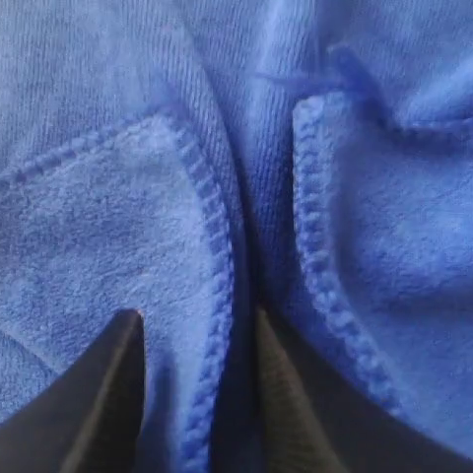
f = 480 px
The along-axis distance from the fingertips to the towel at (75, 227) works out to one centimetre.
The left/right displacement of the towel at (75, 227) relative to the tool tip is three centimetres left.
